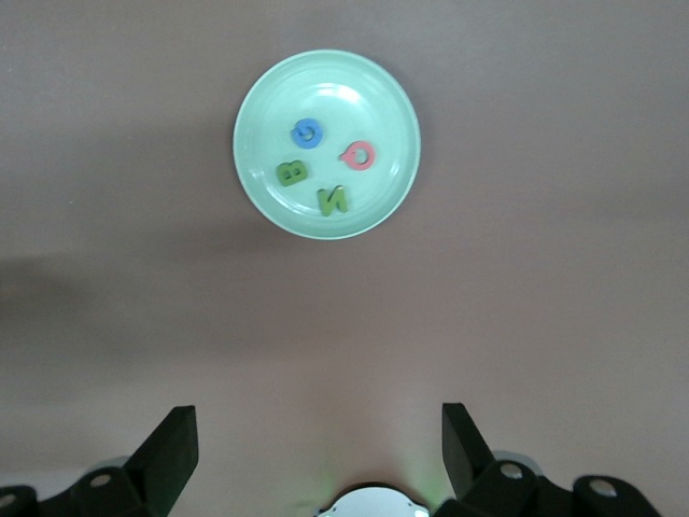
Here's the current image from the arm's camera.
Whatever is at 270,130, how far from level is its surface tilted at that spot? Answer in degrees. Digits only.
8
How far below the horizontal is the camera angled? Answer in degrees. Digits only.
68
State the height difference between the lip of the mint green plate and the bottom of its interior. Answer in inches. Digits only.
0.9
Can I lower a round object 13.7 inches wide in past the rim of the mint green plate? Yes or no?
no
